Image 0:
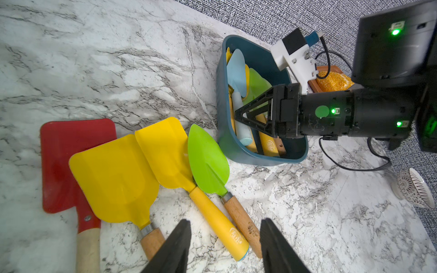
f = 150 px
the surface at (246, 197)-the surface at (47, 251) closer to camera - the surface at (47, 251)
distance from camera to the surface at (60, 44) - 208 millimetres
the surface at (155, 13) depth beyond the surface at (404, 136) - 152 millimetres
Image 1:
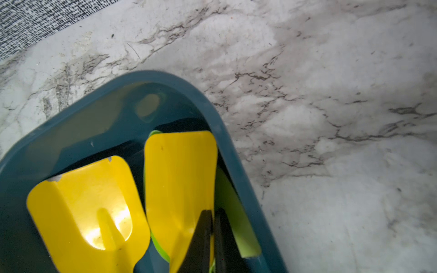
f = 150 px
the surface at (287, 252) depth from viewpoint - 106 millimetres
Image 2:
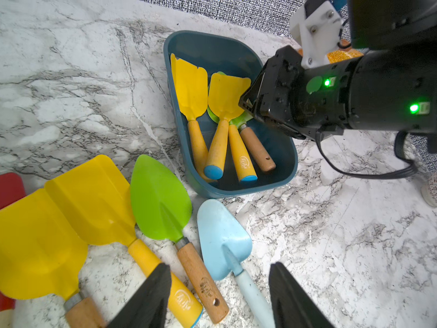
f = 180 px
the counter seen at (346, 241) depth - 320 millimetres
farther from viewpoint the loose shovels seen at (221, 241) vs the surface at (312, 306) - the loose shovels seen at (221, 241)
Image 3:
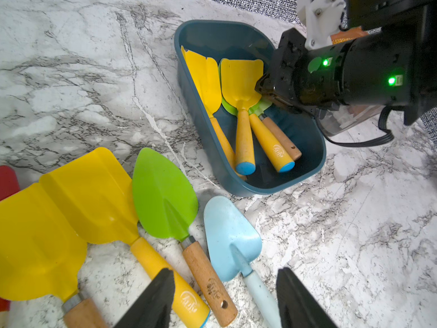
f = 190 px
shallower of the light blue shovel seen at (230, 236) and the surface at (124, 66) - the light blue shovel seen at (230, 236)
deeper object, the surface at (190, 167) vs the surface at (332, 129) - the surface at (332, 129)
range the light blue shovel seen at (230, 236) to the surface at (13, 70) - 310 millimetres
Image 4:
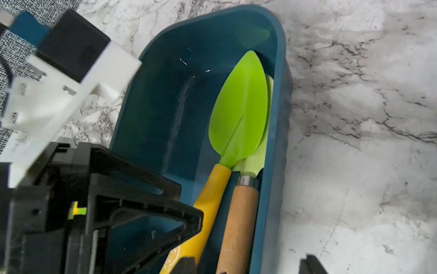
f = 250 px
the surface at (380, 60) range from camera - 197 millimetres
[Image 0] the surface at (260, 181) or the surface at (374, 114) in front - the surface at (374, 114)
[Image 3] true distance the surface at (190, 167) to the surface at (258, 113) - 139 millimetres
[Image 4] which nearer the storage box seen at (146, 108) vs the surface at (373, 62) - the surface at (373, 62)
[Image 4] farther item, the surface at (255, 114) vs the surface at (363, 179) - the surface at (255, 114)
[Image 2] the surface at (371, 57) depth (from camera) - 123 millimetres
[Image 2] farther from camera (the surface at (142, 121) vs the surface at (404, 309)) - the surface at (404, 309)
